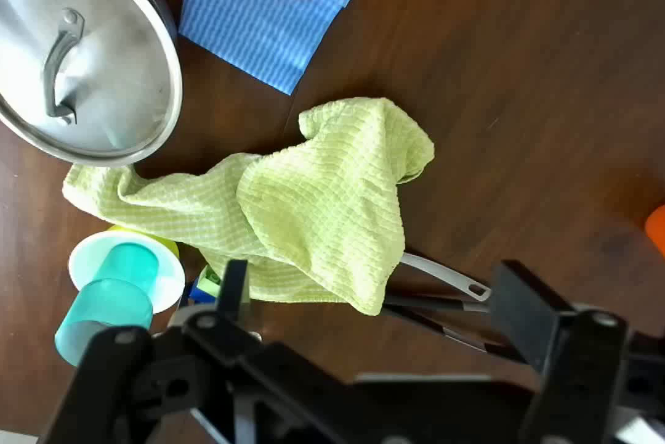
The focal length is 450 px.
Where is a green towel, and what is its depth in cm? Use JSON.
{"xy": [290, 210], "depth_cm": 52.3}
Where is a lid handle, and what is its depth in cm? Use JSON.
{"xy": [71, 22], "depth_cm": 36.3}
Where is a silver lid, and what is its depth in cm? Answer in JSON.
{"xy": [71, 63], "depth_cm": 39.7}
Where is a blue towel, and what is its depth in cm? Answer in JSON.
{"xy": [263, 34], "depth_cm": 44.8}
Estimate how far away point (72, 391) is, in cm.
9.0
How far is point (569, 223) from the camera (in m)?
0.579
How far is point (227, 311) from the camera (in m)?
0.124
